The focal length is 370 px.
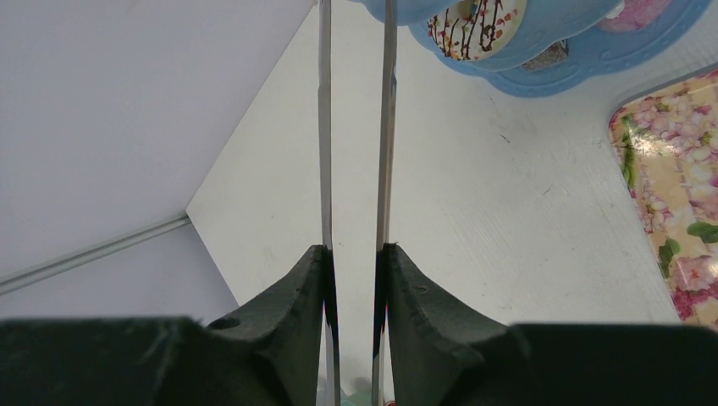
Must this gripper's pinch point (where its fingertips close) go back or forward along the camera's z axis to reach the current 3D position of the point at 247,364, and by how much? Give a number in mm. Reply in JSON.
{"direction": "back", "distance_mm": 102}

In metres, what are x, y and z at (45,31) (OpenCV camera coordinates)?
(-0.282, -0.156, 0.325)

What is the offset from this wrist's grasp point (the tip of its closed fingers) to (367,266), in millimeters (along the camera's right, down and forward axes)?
(13, 79, 437)

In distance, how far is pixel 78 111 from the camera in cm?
43.2

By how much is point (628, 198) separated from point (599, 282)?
0.309 feet

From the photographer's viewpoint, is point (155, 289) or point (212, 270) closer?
point (155, 289)

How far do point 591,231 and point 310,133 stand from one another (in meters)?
0.396

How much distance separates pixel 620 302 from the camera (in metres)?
0.365

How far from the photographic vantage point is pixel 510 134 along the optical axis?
38.0cm

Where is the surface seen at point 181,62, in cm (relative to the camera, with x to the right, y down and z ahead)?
(-22.2, -18.0, 45.3)

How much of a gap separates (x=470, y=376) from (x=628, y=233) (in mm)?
379

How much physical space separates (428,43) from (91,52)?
0.338m

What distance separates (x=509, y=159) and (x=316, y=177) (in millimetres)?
307

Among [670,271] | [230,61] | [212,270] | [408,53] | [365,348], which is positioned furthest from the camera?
[212,270]

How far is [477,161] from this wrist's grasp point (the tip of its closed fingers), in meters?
0.303

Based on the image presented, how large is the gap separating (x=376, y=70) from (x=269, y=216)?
0.377 metres

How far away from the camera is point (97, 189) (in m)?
0.620

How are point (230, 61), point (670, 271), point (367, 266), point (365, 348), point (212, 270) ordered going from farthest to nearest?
point (212, 270)
point (365, 348)
point (367, 266)
point (230, 61)
point (670, 271)

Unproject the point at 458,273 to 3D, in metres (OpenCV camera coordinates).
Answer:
(0.129, 0.088, 0.479)

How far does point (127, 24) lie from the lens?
1.193 feet

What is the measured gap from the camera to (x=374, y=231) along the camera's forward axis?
550mm

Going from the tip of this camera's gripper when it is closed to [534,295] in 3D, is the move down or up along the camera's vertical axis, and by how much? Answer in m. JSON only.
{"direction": "down", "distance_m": 0.086}

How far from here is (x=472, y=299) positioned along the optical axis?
477 mm

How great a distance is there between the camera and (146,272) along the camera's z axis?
0.898m

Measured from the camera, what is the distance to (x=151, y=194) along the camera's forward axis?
0.759 metres

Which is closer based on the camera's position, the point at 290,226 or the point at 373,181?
the point at 373,181

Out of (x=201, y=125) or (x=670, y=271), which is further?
(x=201, y=125)
